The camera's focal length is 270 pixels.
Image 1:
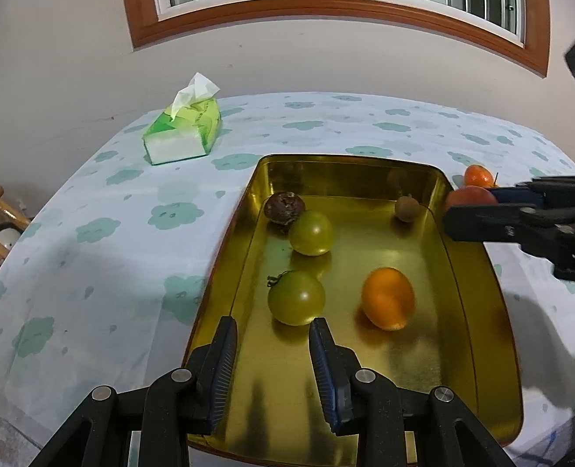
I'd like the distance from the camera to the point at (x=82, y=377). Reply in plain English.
I'd say 13.7 cm.

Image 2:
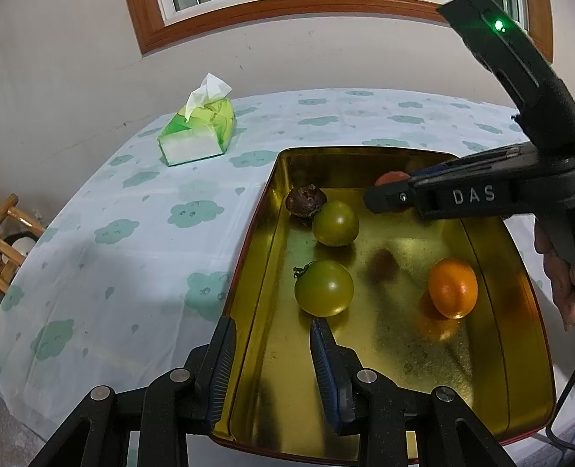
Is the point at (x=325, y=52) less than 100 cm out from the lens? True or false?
True.

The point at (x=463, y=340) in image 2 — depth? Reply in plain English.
Somewhere near 14.0 cm.

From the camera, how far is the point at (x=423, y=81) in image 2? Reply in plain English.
The camera is 69.1 cm from the point at (x=423, y=81) in image 2.

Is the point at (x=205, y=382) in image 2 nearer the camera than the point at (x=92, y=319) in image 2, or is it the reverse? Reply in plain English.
That would be the point at (x=205, y=382) in image 2.

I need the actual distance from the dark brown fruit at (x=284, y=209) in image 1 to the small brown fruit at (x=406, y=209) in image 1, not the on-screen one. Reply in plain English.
About 11.1 cm, straight-line.

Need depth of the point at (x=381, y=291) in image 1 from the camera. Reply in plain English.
Its depth is about 15.4 cm.

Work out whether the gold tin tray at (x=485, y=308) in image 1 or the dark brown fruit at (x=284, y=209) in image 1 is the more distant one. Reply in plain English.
The dark brown fruit.

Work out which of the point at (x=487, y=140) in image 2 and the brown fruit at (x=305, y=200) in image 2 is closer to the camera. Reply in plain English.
Going with the brown fruit at (x=305, y=200) in image 2.

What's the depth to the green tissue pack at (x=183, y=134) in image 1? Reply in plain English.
Roughly 33.9 cm from the viewpoint.

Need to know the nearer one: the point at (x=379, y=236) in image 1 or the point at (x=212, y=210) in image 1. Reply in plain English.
Should be the point at (x=379, y=236) in image 1.

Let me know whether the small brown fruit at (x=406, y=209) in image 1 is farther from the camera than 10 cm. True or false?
True.

